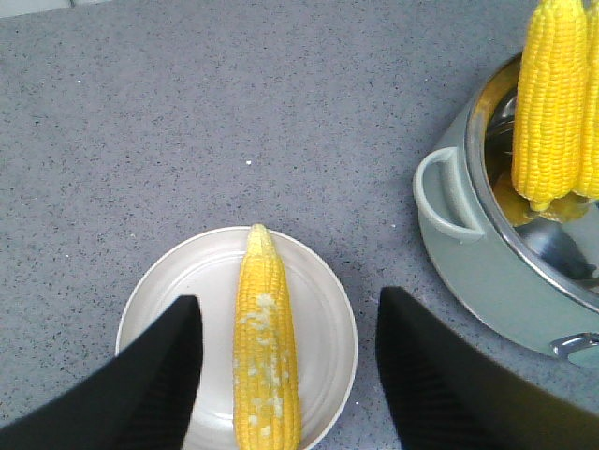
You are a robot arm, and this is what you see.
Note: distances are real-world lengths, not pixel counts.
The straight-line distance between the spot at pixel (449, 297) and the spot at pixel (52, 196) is 39.3 cm.
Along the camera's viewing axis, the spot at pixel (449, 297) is 42.6 cm out.
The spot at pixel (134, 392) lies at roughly 7.2 cm from the camera.
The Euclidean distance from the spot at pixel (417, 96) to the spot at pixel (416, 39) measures 8.4 cm.
